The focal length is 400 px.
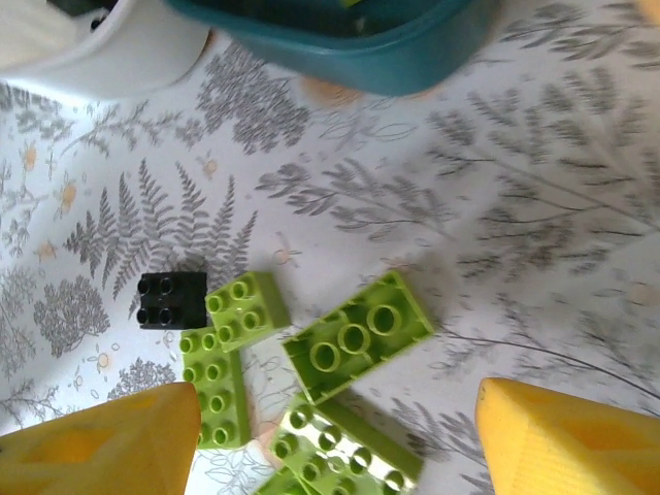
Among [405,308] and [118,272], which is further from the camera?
[118,272]

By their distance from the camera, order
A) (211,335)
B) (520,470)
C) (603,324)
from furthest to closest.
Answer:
(211,335), (603,324), (520,470)

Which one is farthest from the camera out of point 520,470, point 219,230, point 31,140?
point 31,140

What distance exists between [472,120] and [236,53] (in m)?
0.147

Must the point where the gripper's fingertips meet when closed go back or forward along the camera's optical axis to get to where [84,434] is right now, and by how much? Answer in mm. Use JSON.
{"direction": "back", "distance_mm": 22}

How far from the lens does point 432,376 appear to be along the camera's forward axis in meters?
0.182

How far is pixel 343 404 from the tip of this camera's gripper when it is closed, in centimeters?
11.0

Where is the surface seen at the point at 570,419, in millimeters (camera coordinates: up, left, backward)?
(-30, -42, -70)

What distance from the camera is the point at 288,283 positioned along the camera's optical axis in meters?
0.214

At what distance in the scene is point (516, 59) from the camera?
7.14 inches

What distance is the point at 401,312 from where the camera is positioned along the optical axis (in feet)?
0.561

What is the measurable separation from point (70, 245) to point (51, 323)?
56 mm

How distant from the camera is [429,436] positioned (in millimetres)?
180

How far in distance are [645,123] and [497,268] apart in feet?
0.268

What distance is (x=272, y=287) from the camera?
0.692 ft

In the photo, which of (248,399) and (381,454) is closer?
(381,454)

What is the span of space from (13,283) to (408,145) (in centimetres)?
30.6

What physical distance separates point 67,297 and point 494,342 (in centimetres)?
27.4

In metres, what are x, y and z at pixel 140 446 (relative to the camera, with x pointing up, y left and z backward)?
(-0.034, 0.032, -0.067)

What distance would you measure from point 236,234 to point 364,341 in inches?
3.95

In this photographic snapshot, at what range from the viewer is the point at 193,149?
0.247m

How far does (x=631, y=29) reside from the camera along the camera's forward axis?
0.165 meters

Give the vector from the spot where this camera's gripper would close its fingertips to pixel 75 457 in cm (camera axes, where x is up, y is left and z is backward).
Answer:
(-0.2, 4.8, 2.1)

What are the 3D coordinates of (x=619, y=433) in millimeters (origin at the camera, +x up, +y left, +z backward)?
(-32, -49, -69)

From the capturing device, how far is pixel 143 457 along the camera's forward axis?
68 millimetres

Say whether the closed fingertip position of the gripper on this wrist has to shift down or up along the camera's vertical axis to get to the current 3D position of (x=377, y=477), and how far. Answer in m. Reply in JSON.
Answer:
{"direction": "down", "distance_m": 0.061}

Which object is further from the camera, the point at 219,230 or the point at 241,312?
the point at 219,230
